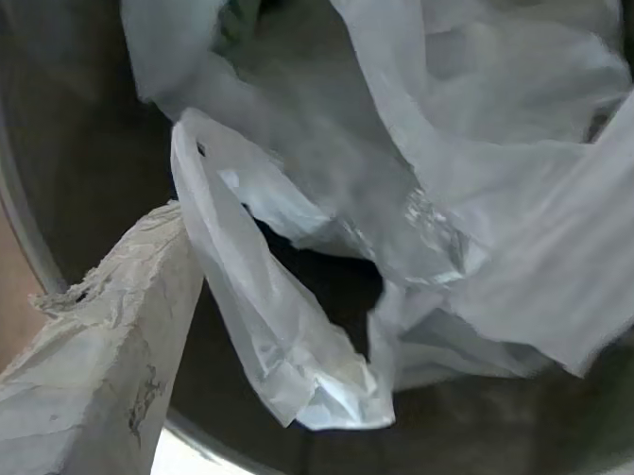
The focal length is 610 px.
Camera-to-point at (38, 18) range in m? Answer: About 0.140m.
Tell me the distance between the point at (38, 18) and the point at (49, 68). (Unit: m) Answer: About 0.010m.
Could you estimate how far the point at (42, 241) is from the camera in m? Answer: About 0.132m.
Report the point-to-point distance between the point at (42, 241) and the point at (59, 8). (Unit: m) Answer: About 0.055m.
The point at (59, 250): more than 0.3m from the lens or not? Answer: No.
